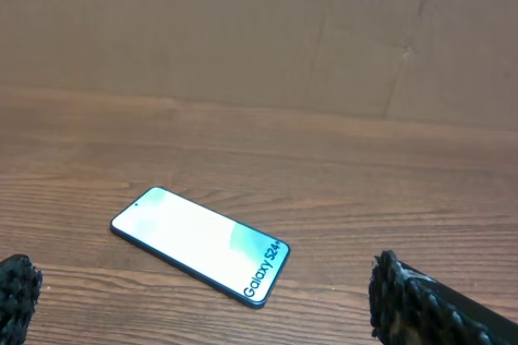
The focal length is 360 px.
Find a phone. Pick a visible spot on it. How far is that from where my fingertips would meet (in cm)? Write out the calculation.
Where the fingertips would meet: at (205, 274), depth ≈ 9.5 cm
Phone: at (228, 253), depth ≈ 30.9 cm
Forward = object depth - fingertip depth = 30.9 - 9.5 = 21.4 cm
Right of the fingertips ≈ 1.8 cm
Down from the fingertips ≈ 5.7 cm
Total distance = sqrt(forward^2 + right^2 + down^2) = sqrt(21.4^2 + 1.8^2 + 5.7^2) = 22.2 cm
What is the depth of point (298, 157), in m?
0.48
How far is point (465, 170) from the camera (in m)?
0.49
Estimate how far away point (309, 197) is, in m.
0.41
